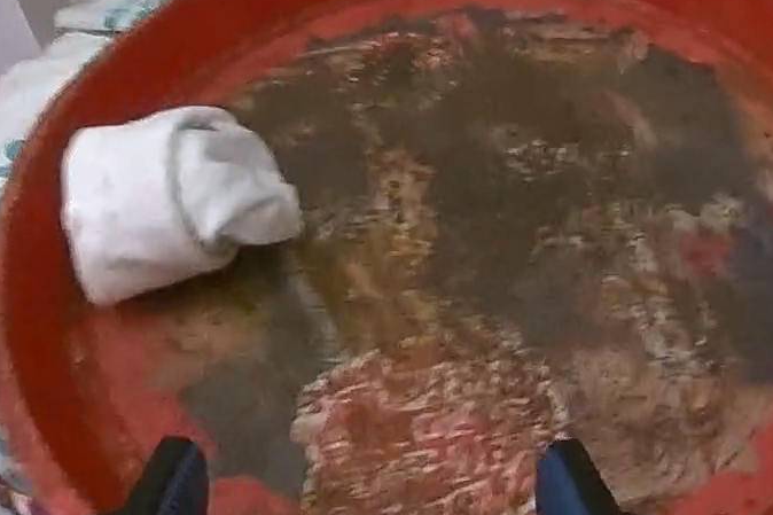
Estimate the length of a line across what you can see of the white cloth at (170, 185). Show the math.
Physical size: about 5.1 cm
Endpoints: (148, 115), (199, 273)
Apparent size = sqrt((199 - 148)^2 + (273 - 115)^2) = 166 px
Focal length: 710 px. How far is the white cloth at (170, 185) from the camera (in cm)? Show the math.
Depth = focal length * physical size / apparent size = 710 * 5.1 / 166 = 21.8 cm
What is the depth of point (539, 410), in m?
0.19
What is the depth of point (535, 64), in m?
0.28
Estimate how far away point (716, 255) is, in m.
0.21
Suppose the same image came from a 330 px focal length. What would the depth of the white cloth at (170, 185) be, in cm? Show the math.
Depth = focal length * physical size / apparent size = 330 * 5.1 / 166 = 10.1 cm
